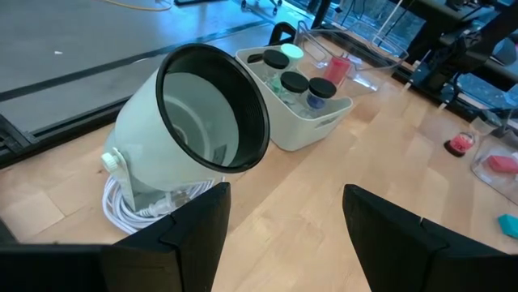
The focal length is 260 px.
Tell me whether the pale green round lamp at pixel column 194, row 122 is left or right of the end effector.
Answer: left
